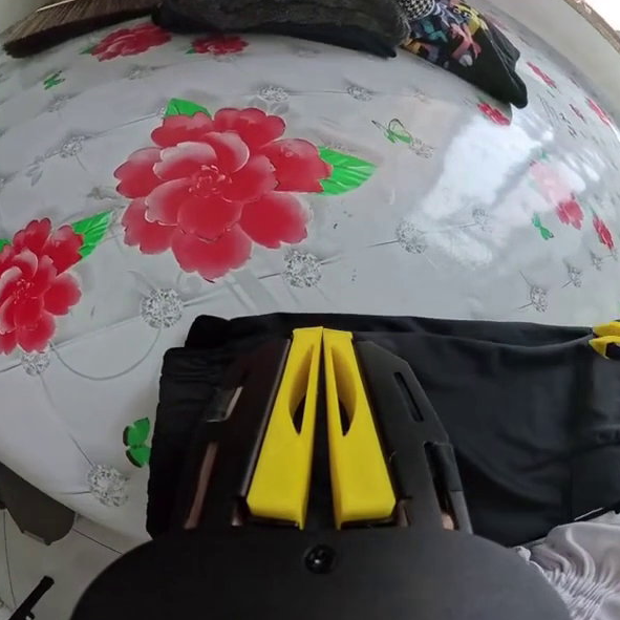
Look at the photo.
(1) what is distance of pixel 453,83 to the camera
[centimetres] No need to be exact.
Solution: about 44 centimetres
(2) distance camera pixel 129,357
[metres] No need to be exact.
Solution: about 0.21 metres
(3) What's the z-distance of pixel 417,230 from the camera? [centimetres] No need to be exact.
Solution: about 30 centimetres
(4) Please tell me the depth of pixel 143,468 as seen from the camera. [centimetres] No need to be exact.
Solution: about 19 centimetres
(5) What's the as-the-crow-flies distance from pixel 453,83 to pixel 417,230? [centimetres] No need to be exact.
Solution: about 43 centimetres
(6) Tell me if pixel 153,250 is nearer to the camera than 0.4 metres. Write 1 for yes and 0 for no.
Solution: 1
